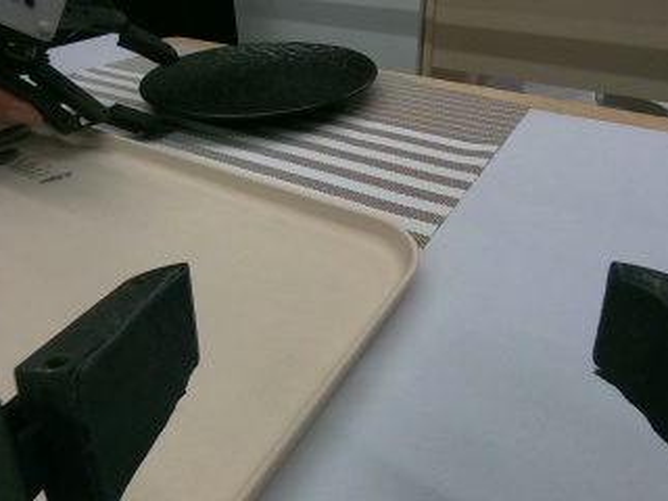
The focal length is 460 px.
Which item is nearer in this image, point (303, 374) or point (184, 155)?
point (303, 374)

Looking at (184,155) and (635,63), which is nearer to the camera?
(184,155)

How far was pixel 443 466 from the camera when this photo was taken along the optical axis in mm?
145

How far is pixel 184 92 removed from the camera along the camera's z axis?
40.2 centimetres

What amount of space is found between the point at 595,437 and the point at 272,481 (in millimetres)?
109

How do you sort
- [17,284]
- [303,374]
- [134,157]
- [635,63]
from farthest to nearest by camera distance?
1. [635,63]
2. [134,157]
3. [17,284]
4. [303,374]

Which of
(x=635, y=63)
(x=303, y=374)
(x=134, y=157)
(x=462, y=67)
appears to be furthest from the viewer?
(x=462, y=67)

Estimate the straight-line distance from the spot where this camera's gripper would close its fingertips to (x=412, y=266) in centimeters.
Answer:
9.5

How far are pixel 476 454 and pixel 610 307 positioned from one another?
8.0 centimetres

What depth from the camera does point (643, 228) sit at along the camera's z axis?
0.24 metres

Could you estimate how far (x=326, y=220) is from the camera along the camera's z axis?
25.0 centimetres

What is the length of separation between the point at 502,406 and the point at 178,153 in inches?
10.85

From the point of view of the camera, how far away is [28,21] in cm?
26.4

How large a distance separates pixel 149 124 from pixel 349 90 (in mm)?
158

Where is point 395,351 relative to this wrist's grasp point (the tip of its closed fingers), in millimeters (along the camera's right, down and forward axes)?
(11, 35, 72)

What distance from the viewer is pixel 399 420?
0.16m

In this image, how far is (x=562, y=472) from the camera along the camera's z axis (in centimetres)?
14.1

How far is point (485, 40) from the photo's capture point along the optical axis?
1.33 m

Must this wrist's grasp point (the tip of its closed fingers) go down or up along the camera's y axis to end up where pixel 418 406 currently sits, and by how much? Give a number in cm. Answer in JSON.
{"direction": "down", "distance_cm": 5.0}

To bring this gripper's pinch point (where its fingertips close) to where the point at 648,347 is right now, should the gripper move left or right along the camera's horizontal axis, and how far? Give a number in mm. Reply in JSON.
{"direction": "right", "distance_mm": 44}

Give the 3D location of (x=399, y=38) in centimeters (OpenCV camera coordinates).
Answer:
(21.1, -67.6, 143.3)

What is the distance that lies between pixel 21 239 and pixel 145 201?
66 millimetres

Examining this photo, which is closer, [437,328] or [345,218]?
[437,328]

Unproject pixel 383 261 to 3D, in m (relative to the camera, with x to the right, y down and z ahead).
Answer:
(0.025, 0.006, 0.225)

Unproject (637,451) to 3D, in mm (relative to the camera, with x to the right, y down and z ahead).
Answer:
(101, 67, 145)

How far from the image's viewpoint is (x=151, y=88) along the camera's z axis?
0.39 m

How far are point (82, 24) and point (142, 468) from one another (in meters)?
0.30
